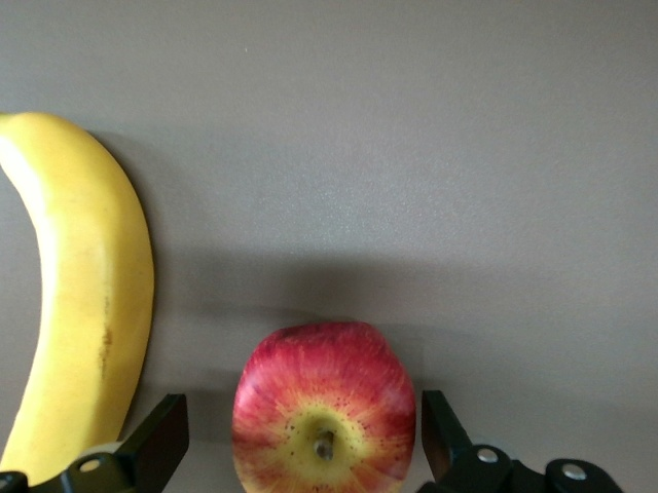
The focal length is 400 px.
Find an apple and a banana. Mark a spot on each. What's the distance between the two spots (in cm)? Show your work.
Apple: pixel (324, 411), depth ≈ 12.5 cm
Banana: pixel (86, 297), depth ≈ 15.3 cm
Gap across the image ≈ 9.8 cm
Depth gap = 15.3 − 12.5 = 2.8 cm
Straight-line distance = √(gap across the image² + depth gap²) = √(9.8² + 2.8²) = 10.2 cm
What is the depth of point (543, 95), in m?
0.176
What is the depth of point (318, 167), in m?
0.182
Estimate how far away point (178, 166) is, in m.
0.185
